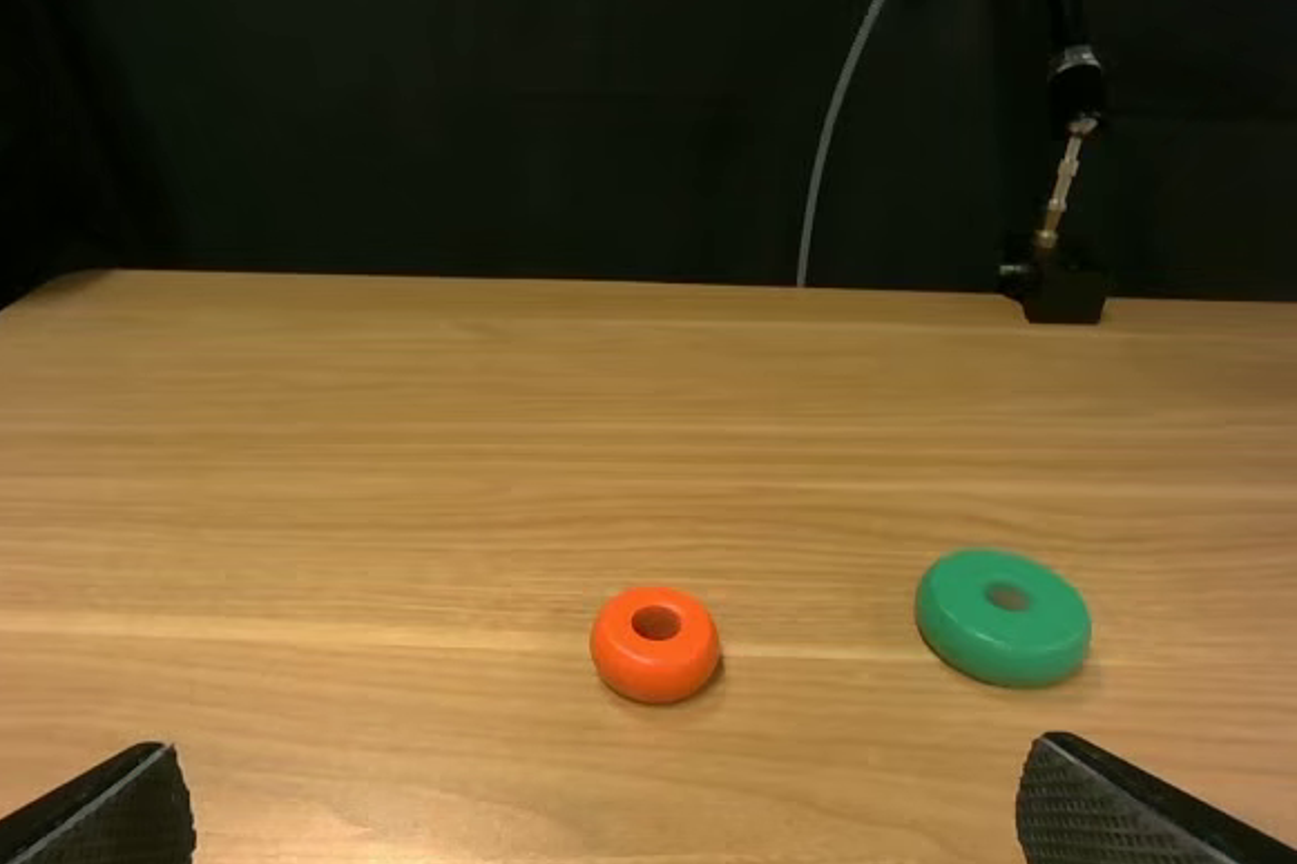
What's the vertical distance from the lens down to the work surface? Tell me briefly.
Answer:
The lens's height over the work surface is 223mm.
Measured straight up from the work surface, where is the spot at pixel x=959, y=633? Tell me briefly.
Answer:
The spot at pixel x=959, y=633 is 15mm above the work surface.
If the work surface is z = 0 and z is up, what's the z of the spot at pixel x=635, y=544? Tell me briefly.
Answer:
The spot at pixel x=635, y=544 is 0mm above the work surface.
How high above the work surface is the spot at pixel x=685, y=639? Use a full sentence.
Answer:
Relative to the work surface, the height of the spot at pixel x=685, y=639 is 20mm.
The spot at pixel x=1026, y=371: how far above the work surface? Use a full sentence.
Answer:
Relative to the work surface, the height of the spot at pixel x=1026, y=371 is 0mm.
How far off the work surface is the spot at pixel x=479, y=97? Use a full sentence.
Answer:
Relative to the work surface, the height of the spot at pixel x=479, y=97 is 103mm.
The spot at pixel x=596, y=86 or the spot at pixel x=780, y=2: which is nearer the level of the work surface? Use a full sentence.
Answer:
Of the spot at pixel x=596, y=86 and the spot at pixel x=780, y=2, the spot at pixel x=596, y=86 is lower.
